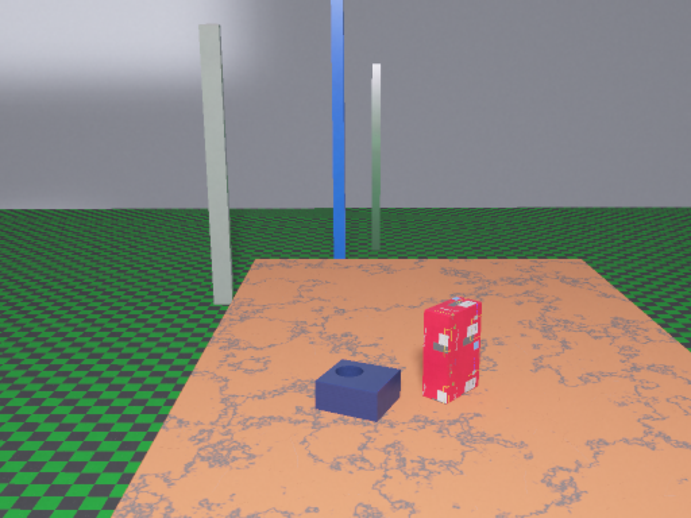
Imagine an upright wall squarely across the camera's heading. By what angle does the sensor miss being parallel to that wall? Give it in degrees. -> around 15°
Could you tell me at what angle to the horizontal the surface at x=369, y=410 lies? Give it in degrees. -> around 90°
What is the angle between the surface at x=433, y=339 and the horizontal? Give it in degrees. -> around 90°
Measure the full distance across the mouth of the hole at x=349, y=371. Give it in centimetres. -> around 3.1 centimetres
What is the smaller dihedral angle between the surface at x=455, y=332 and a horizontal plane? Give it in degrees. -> around 90°
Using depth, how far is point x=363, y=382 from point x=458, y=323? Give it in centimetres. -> around 12.0 centimetres
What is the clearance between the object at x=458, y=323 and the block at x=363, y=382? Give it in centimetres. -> around 2.5 centimetres
